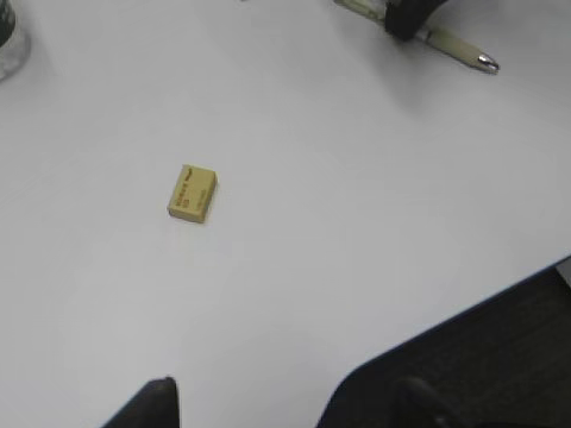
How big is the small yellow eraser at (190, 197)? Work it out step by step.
Real span: about 3.3 cm
Opposite edges: (184, 219), (200, 169)
Span in the image = sqrt((200 - 184)^2 + (219 - 169)^2) = 52 px
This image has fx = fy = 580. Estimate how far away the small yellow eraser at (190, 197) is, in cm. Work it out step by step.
Depth = focal length * real span / span in the image = 580 * 3.3 / 52 = 36.8 cm
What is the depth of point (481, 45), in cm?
41.8
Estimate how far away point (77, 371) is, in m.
0.318
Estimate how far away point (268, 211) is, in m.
0.361
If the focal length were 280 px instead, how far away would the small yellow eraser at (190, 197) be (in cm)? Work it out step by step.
Depth = focal length * real span / span in the image = 280 * 3.3 / 52 = 17.8 cm
